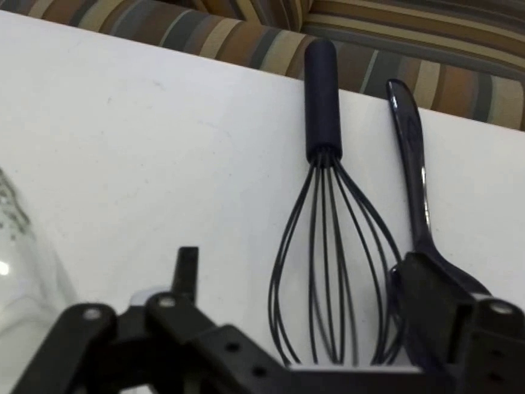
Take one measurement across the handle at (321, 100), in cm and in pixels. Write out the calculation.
Physical span ~ 2.3 cm
Opposite edges: (304, 101), (338, 100)
Span in pixels = sqrt((338 - 304)**2 + (101 - 100)**2) = 34 px
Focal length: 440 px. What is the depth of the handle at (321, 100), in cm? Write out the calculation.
Depth = focal length * physical span / span in pixels = 440 * 2.3 / 34 = 29.8 cm
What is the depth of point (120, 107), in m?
0.33
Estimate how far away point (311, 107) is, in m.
0.30
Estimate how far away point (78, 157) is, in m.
0.31
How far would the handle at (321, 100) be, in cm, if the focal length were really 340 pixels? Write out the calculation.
Depth = focal length * physical span / span in pixels = 340 * 2.3 / 34 = 23.0 cm
